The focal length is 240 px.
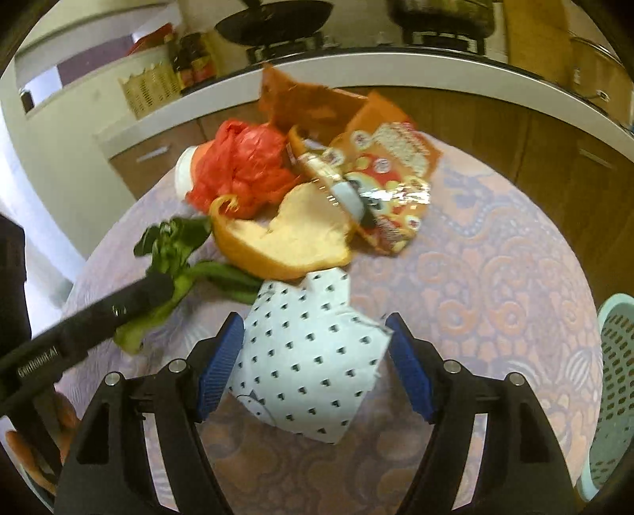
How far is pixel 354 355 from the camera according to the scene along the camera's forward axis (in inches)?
3.66

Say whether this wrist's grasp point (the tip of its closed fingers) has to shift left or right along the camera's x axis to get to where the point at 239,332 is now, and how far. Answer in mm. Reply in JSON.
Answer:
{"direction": "left", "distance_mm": 38}

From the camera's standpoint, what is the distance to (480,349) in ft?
0.351

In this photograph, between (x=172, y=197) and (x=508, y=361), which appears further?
(x=172, y=197)

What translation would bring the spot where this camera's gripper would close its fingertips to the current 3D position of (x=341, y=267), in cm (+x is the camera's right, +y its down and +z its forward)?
(1.6, -3.1, 3.0)

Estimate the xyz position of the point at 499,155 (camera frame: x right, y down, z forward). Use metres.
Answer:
(0.309, -0.173, 0.299)

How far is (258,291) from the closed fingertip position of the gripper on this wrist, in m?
0.046

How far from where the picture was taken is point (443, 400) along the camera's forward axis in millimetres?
61

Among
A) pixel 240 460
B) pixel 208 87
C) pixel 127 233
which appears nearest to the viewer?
pixel 240 460

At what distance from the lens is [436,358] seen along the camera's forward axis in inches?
3.06

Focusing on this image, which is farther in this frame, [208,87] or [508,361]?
[208,87]

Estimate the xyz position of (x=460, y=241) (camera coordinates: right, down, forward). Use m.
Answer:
(0.103, -0.012, 0.153)

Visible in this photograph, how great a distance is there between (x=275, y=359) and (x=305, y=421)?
32mm

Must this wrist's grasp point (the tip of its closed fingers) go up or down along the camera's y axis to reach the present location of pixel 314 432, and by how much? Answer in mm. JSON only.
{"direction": "down", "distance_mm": 43}

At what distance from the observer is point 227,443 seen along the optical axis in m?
0.099

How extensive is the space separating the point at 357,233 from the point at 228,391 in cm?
13.5

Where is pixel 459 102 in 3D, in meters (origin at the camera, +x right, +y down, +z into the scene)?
(0.212, -0.231, 0.261)

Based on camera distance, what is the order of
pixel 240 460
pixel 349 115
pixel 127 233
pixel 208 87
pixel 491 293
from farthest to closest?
1. pixel 208 87
2. pixel 127 233
3. pixel 349 115
4. pixel 491 293
5. pixel 240 460

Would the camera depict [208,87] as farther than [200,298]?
Yes

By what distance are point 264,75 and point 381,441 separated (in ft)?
0.824

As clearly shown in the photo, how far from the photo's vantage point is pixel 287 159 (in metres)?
0.177

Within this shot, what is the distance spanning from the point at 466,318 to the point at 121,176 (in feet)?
2.816

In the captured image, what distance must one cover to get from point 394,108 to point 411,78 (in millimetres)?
182

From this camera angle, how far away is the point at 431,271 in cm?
14.5

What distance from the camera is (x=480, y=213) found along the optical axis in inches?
6.46

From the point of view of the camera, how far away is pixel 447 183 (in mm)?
192

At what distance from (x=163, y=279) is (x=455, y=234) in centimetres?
19.4
